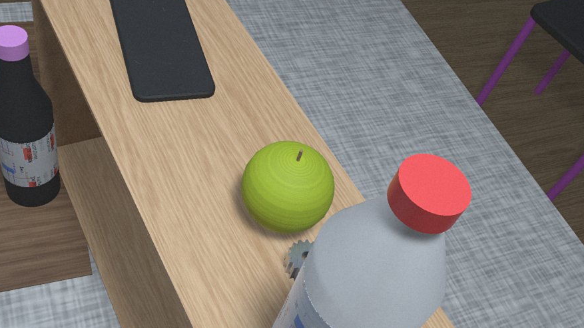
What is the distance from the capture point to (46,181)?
67.8 cm

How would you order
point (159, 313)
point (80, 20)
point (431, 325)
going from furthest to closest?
1. point (159, 313)
2. point (80, 20)
3. point (431, 325)

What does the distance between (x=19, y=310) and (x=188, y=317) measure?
1.060ft

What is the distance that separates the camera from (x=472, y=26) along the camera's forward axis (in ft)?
8.035

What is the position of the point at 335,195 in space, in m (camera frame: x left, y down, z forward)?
(-0.035, 0.026, 0.481)

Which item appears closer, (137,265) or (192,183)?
(192,183)

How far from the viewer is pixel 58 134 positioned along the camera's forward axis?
73.8 centimetres

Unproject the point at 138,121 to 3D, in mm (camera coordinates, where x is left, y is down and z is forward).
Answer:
(124, -34, 483)

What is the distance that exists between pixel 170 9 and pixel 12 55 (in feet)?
0.484

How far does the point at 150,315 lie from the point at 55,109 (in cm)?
26.6

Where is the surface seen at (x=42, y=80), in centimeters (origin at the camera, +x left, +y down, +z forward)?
(27.5, -9.2, 66.3)

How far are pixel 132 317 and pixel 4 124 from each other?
23.7 cm

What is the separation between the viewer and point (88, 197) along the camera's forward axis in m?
0.719

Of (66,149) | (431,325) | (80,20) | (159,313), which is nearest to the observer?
(431,325)

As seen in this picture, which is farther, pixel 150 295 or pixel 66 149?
pixel 66 149

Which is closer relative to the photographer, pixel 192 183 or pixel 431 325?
pixel 431 325

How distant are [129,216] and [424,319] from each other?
0.517 m

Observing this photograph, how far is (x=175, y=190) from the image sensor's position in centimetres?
44.9

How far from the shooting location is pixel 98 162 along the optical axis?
75.5cm

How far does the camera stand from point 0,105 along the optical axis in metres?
0.585

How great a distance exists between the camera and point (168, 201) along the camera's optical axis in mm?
441

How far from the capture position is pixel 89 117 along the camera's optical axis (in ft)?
2.437

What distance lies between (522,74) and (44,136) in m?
2.069
